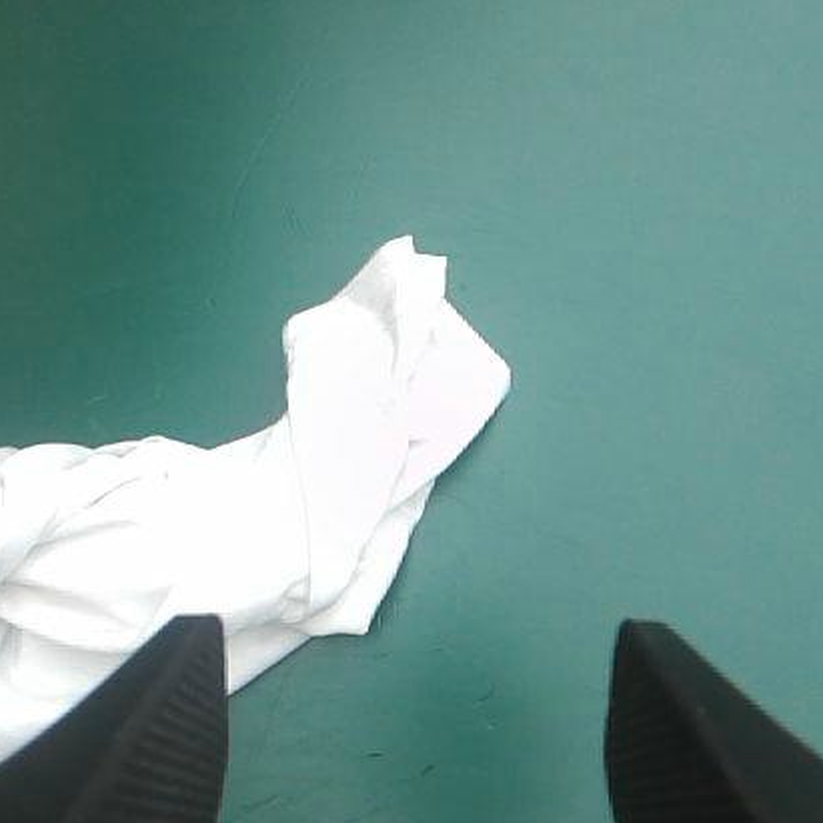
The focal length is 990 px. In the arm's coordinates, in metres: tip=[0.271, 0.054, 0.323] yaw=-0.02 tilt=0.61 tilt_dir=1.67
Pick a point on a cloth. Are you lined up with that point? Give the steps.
Cloth: at (15, 569)
Going straight down, the gripper lands at: (460, 678)
Error right in the image ~ -0.150 m
Error up in the image ~ 0.033 m
Image right, in the arm's axes = (cos(yaw), sin(yaw)) = (cos(-0.02), sin(-0.02)) = (1.000, -0.020)
Image up, in the arm's axes = (-sin(yaw), cos(yaw)) = (0.020, 1.000)
Move = error right * image right + error up * image up = -0.150 * (1.000, -0.020) + 0.033 * (0.020, 1.000) = (-0.149, 0.036) m
Target = tip + move = (0.271, 0.054) + (-0.149, 0.036) = (0.122, 0.090) m
Length of the move = sqrt((-0.149)**2 + 0.036**2) = 0.153 m
Lined up (within 0.02 m)? 0.153 >= 0.02, so no
